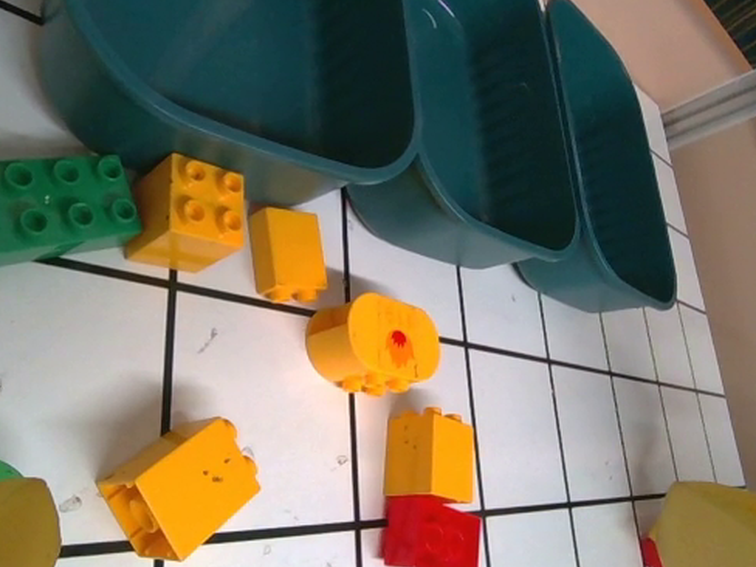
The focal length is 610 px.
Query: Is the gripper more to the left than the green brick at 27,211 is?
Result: No
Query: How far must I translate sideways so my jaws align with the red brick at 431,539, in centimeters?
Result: 3.7 cm right
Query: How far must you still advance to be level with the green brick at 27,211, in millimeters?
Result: 120 mm
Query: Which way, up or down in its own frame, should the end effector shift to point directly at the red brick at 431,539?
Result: Down
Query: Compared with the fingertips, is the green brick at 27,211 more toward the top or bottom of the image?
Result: Top
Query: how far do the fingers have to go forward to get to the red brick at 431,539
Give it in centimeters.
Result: 13.7 cm
